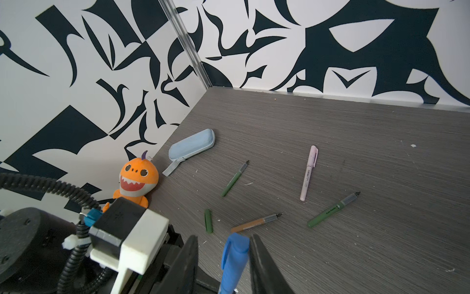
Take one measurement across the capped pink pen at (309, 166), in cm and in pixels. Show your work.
Physical size ~ 13.7 cm
Edges: (302, 201), (315, 145)
Size in the image = sqrt((315 - 302)**2 + (201 - 145)**2) = 57 px
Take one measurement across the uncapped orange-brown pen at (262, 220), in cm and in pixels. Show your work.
Physical size ~ 12.5 cm
Edges: (231, 231), (282, 214)
Size in the image = sqrt((282 - 231)**2 + (231 - 214)**2) = 54 px
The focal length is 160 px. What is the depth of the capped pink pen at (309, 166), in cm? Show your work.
Depth = focal length * physical size / size in the image = 160 * 13.7 / 57 = 38.5 cm
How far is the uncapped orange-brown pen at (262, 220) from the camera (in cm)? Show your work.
Depth = focal length * physical size / size in the image = 160 * 12.5 / 54 = 37.0 cm
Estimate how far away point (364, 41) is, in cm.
38.4
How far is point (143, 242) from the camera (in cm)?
11.6
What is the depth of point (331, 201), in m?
0.347
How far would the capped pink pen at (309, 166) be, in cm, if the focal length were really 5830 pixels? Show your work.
Depth = focal length * physical size / size in the image = 5830 * 13.7 / 57 = 1401.2 cm
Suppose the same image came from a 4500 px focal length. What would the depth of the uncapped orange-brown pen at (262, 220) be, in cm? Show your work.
Depth = focal length * physical size / size in the image = 4500 * 12.5 / 54 = 1041.7 cm
